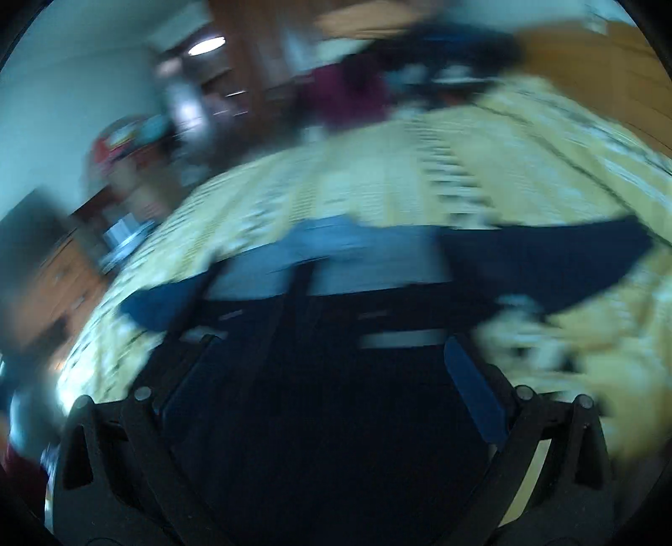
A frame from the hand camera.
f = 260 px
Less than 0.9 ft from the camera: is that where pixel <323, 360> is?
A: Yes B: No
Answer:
B
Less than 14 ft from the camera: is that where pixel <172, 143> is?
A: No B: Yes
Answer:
B
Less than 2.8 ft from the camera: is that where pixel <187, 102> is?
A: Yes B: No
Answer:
B
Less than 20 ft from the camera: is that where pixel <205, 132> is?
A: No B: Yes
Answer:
B
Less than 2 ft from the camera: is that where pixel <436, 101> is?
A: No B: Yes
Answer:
A
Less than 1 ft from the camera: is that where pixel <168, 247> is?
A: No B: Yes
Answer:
A
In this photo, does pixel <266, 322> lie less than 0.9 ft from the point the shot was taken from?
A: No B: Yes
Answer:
A
